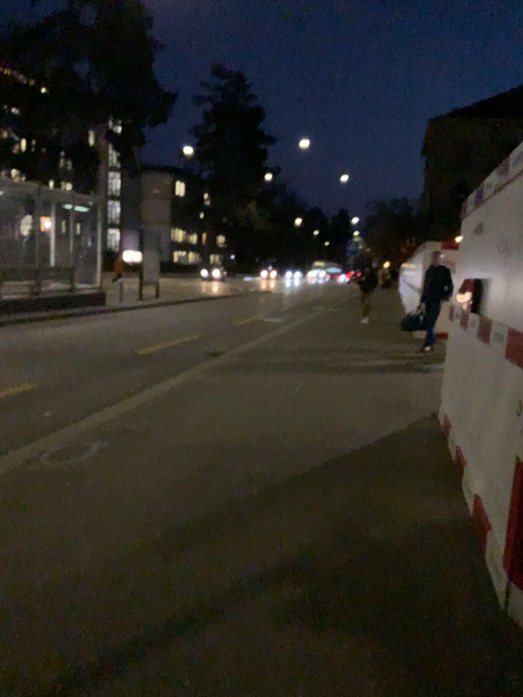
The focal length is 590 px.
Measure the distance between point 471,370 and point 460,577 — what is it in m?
1.56

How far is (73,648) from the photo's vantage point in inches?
81.1

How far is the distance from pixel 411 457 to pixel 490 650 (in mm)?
2288

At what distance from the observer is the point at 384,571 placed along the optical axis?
2715 mm

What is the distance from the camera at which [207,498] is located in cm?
346

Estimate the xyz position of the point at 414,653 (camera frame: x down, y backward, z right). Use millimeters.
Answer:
(1143, -2141, 561)

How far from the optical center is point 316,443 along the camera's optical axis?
4660 mm

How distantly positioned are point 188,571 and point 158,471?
132 cm

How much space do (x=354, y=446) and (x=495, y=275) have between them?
5.57ft

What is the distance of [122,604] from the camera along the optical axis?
2328mm

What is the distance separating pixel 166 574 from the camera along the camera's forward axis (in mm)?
2578

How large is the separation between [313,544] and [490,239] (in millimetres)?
2348

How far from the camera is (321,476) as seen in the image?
154 inches

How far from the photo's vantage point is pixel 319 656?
210cm

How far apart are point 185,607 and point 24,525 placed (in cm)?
113

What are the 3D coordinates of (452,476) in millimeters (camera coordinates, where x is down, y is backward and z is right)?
(939, -4055, 1327)

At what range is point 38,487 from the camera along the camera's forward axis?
138 inches

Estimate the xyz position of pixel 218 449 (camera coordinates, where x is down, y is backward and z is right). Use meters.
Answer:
(0.81, -4.40, -0.32)
